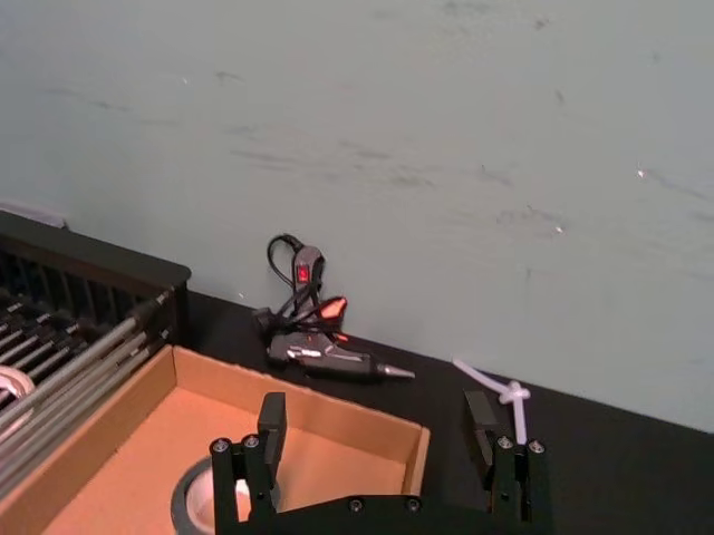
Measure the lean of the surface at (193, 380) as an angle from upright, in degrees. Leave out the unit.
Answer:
4
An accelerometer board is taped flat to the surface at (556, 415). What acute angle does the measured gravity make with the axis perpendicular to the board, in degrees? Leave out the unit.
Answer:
0
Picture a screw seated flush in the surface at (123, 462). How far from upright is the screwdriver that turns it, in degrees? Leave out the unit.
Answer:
1
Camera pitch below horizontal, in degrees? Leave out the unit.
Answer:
31
